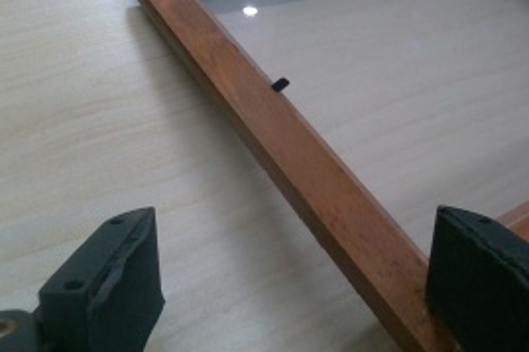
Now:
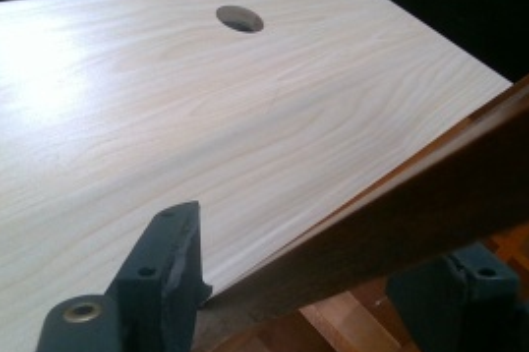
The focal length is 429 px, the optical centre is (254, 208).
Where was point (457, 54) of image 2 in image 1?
out of view
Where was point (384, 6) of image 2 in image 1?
out of view
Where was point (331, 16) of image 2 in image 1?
out of view
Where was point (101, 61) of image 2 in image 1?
out of view
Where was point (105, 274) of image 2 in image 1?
hidden
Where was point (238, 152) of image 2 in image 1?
[459, 75]
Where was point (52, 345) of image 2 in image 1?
on the gripper
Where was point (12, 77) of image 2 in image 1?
out of view
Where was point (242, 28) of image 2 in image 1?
out of view
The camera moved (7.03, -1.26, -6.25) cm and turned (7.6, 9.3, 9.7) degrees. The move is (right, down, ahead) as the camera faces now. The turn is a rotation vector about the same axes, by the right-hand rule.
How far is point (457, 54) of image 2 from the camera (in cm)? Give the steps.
In image 1: out of view, so can't triangulate
Depth: about 51.6 cm
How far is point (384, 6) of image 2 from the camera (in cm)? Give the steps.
In image 1: out of view, so can't triangulate
Depth: about 54.4 cm
